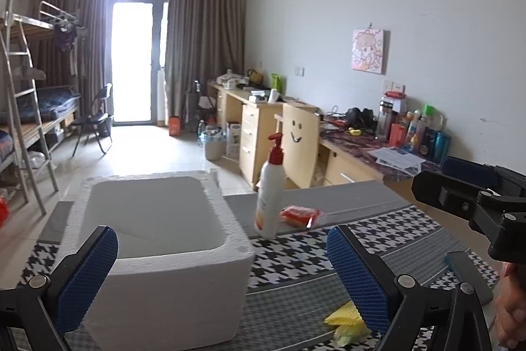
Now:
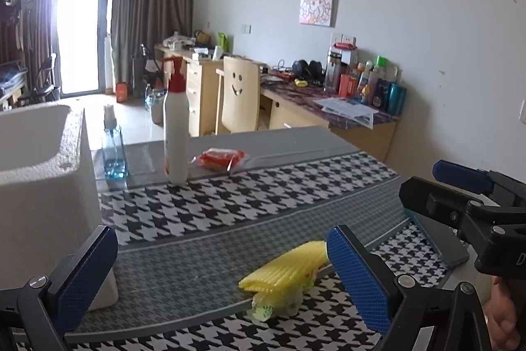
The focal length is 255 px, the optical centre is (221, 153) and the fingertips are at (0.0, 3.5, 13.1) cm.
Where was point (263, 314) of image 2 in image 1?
[344, 341]
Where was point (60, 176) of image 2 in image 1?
[243, 259]
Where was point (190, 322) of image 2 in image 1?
[291, 349]
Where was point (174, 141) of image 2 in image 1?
[271, 204]
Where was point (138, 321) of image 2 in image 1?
out of view
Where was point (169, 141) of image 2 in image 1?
[266, 203]
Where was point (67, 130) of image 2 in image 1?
[218, 209]
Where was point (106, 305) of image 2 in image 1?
[224, 340]
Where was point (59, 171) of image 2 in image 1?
[241, 254]
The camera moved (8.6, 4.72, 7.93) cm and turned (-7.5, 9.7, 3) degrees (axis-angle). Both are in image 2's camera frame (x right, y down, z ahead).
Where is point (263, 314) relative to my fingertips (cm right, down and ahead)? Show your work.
Match in image 1: (344, 341)
Lens distortion: too large to triangulate
Depth ≈ 20.4 cm
Right of the camera ≈ 4.0 cm
Down from the camera ≈ 15.3 cm
Offset = (right, down, depth) - fingertips = (4.0, 15.3, 20.4) - (0.0, 3.5, 13.1) = (4.0, 11.8, 7.3) cm
Between the fingers? no
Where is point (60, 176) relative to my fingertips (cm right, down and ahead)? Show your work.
Match in image 1: (243, 259)
Lens distortion: too large to triangulate
Depth ≈ 13.1 cm
Right of the camera ≈ -9.7 cm
Down from the camera ≈ 1.4 cm
Offset = (right, down, depth) - fingertips = (-9.7, 1.4, 13.1) - (0.0, 3.5, 13.1) = (-9.7, -2.1, 0.0) cm
Between the fingers? no
